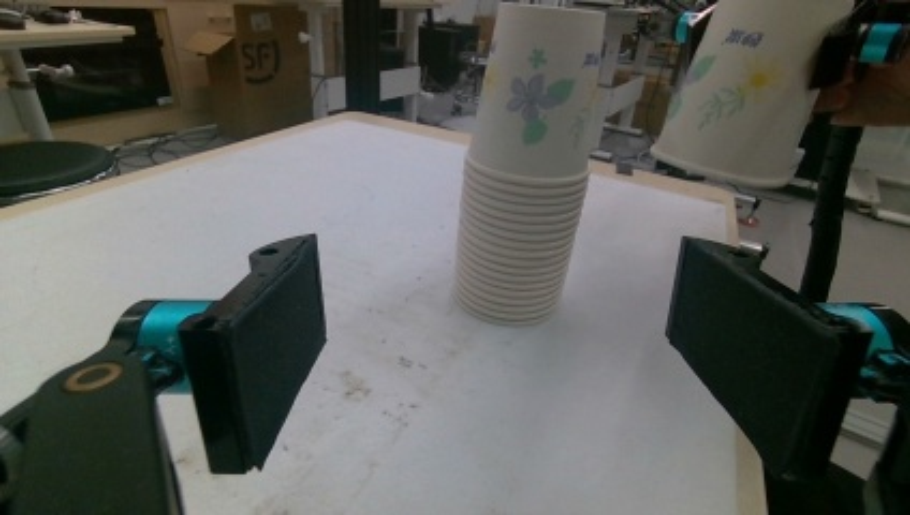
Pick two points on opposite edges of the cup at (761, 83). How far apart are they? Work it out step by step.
True size ~ 5.5 cm
Endpoints: (693, 59), (812, 101)
Size in the image = sqrt((812 - 693)**2 + (101 - 59)**2) = 126 px
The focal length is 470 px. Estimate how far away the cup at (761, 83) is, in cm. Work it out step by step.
Distance = focal length * true size / size in the image = 470 * 5.5 / 126 = 20.5 cm
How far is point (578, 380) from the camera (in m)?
0.249
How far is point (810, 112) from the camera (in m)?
0.213
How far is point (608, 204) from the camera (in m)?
0.474
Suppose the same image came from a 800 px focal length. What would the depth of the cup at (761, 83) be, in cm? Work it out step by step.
Distance = focal length * true size / size in the image = 800 * 5.5 / 126 = 34.9 cm
